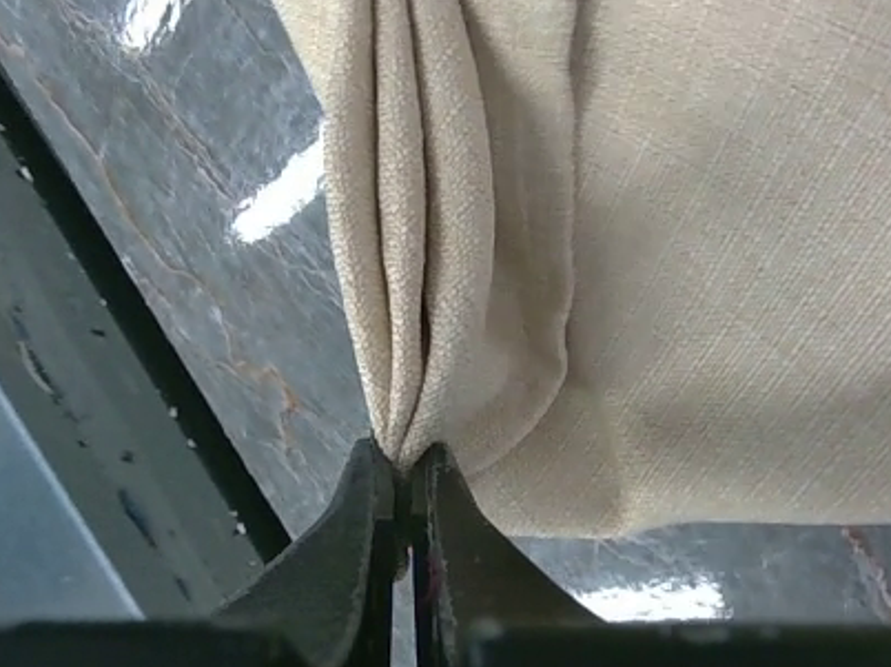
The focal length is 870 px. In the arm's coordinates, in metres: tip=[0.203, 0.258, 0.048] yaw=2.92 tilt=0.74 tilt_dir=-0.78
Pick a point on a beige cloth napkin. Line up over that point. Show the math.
Beige cloth napkin: at (730, 109)
Going straight down, the gripper lands at: (527, 371)
Offset right in the image ≈ 0.033 m
Offset up in the image ≈ 0.059 m
Image right, in the arm's axes = (cos(yaw), sin(yaw)) = (cos(2.92), sin(2.92)) = (-0.976, 0.220)
Image up, in the arm's axes = (-sin(yaw), cos(yaw)) = (-0.220, -0.976)
Move = offset right × image right + offset up × image up = 0.033 × (-0.976, 0.220) + 0.059 × (-0.220, -0.976) = (-0.045, -0.050) m
Target = tip + move = (0.203, 0.258) + (-0.045, -0.050) = (0.158, 0.208) m
Distance to move = √((-0.045)² + (-0.050)²) = 0.067 m
Lined up already (within 0.02 m)? 0.067 ≥ 0.02, so no
